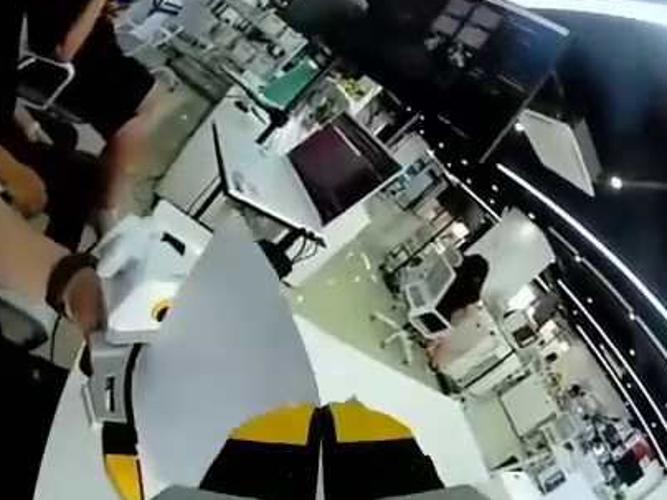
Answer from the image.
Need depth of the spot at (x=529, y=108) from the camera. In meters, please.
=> 2.796 m.
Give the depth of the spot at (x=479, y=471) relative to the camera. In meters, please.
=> 0.898 m.
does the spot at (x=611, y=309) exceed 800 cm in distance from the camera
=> No.
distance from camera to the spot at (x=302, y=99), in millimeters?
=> 1511 mm.
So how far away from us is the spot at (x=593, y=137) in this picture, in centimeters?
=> 254.7 cm.
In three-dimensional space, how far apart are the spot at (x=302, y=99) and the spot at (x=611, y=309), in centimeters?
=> 601.0 cm.
